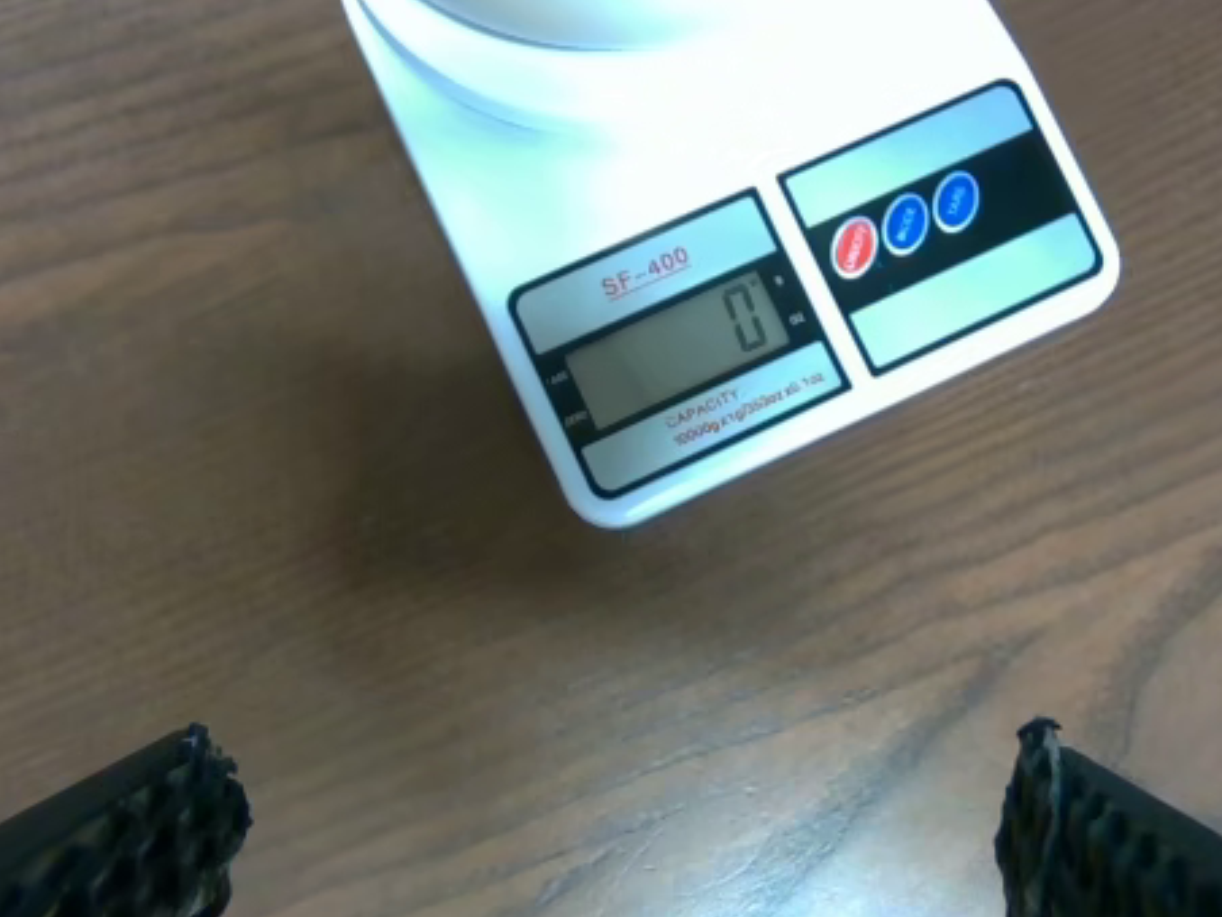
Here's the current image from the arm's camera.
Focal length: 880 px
Question: What would you say the width of the display at (696,339) is? Tell me briefly.
Answer: 2.0 cm or so.

Question: Estimate the real-world distance between the scale at (763,201) and the display at (696,339). Tell me briefly.
Answer: Close to 3.9 cm.

Question: I need the length of the display at (696,339). Answer in a sentence.
Answer: It's 5.1 cm long.

